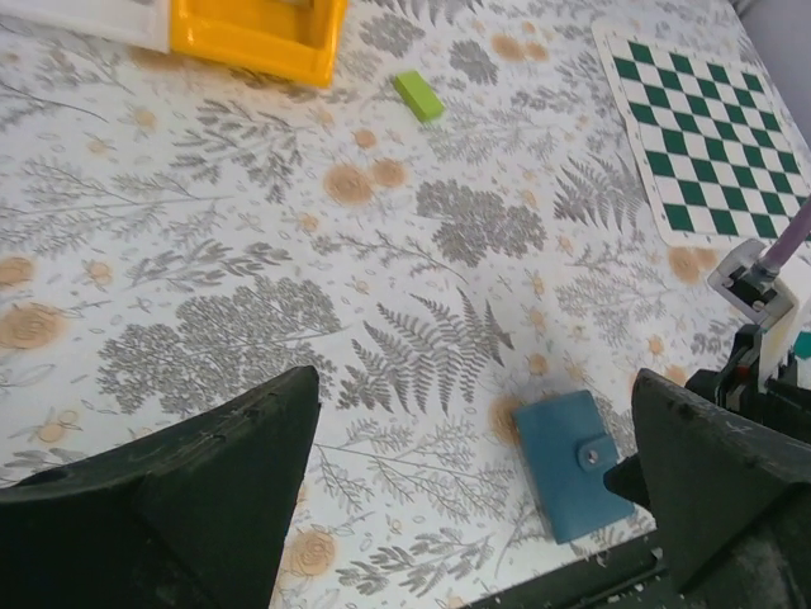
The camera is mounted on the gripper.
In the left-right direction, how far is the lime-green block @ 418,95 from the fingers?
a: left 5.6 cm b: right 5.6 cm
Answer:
a
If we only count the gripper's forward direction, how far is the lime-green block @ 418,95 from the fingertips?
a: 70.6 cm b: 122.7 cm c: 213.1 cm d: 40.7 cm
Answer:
d
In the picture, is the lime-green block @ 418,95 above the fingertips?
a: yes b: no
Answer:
a
